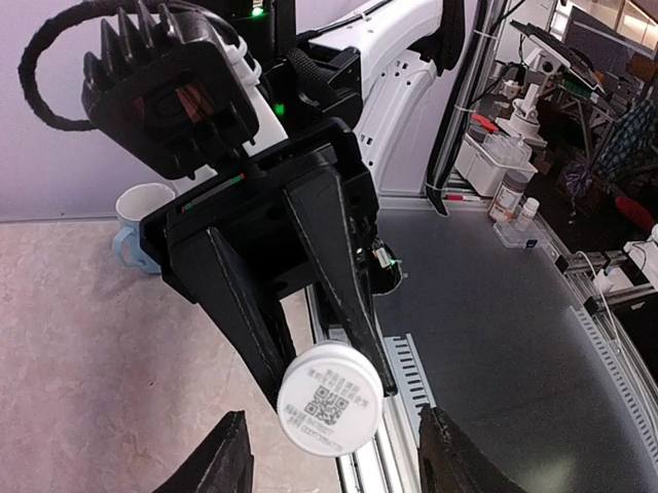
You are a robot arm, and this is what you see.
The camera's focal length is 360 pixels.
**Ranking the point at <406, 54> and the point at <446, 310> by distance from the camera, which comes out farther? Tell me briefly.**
I think the point at <446, 310>.

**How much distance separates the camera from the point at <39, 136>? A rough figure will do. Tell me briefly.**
49 centimeters.

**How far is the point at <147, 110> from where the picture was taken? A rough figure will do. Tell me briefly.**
The camera is 7 centimeters from the point at <147, 110>.

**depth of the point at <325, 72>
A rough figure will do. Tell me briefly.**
Roughly 22 centimeters.

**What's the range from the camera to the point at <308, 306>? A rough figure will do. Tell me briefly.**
Its depth is about 49 centimeters.

